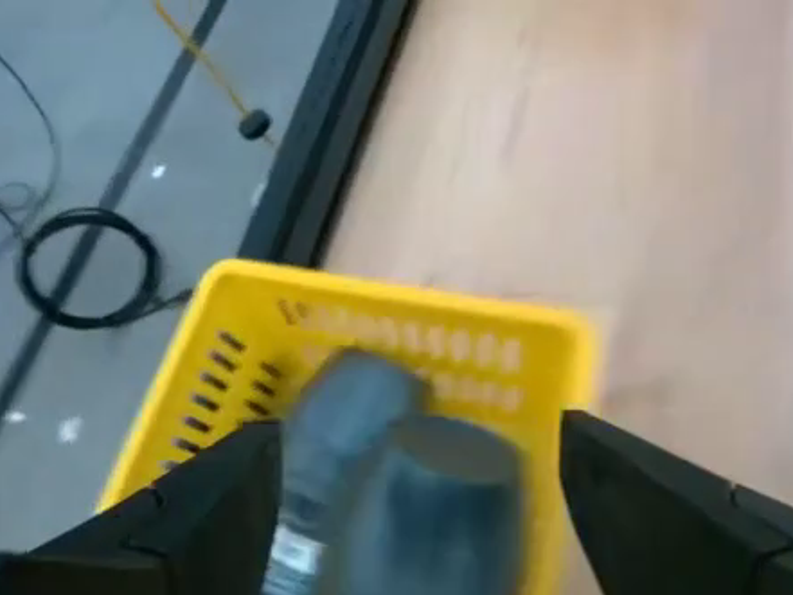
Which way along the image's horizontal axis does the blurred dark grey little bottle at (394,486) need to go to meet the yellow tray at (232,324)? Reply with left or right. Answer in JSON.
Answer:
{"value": "left"}
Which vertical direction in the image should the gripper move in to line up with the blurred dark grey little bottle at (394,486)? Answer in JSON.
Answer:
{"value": "down"}
